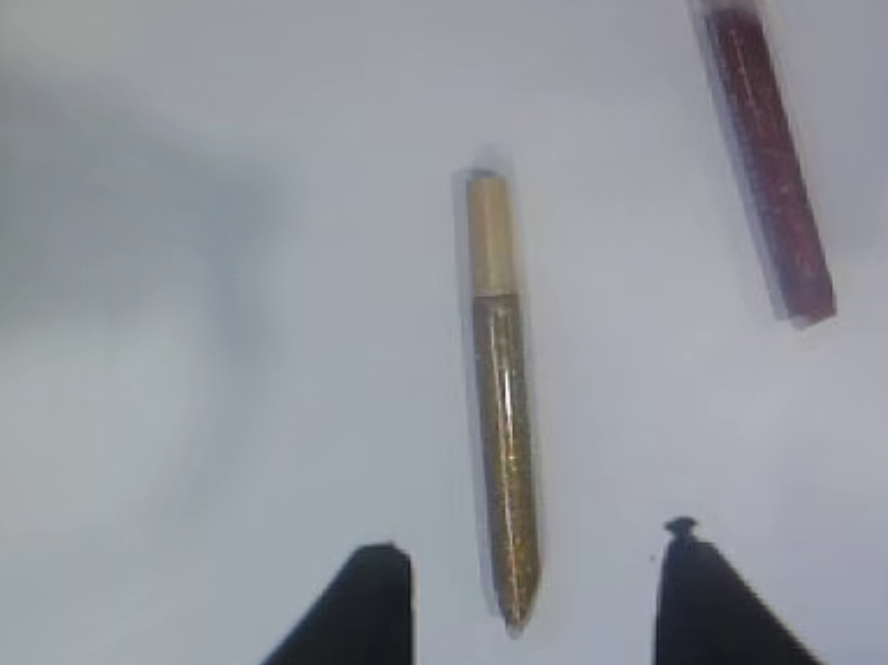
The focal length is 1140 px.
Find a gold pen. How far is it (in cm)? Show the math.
Location: (490, 207)
Opposite edges: (486, 172), (521, 631)
Size in the image = √((521 - 486)² + (631 - 172)²) = 460 px
Real size ≈ 12.9 cm
Distance = focal length · real size / size in the image = 1140 · 12.9 / 460 = 32.0 cm
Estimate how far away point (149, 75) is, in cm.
30.7
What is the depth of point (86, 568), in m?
0.323
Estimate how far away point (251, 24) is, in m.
0.307
